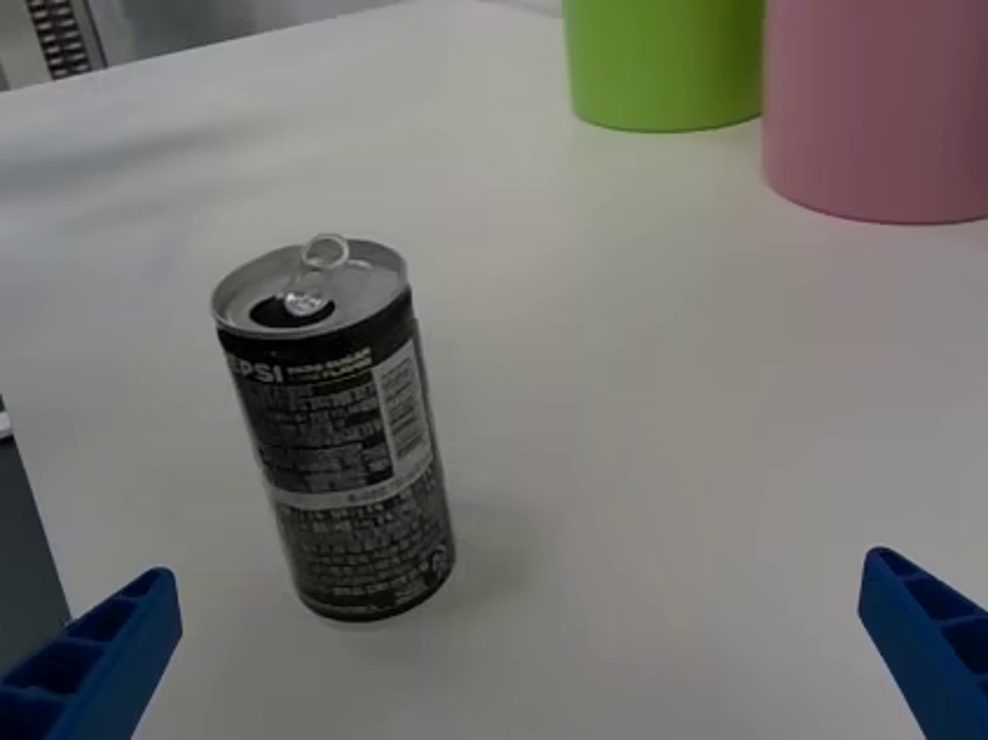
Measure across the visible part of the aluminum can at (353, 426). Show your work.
Physical span ≈ 4.9 cm
Endpoints: (253, 449), (429, 410)
Span in the image = √((429 − 253)² + (449 − 410)²) = 180 px
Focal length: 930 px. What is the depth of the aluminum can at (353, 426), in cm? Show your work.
Depth = focal length × physical span / span in the image = 930 × 4.9 / 180 = 25.3 cm
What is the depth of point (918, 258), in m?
0.440
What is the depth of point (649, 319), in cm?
41.4
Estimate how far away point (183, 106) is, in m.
0.805
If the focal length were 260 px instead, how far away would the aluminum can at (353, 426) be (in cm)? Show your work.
Depth = focal length × physical span / span in the image = 260 × 4.9 / 180 = 7.1 cm
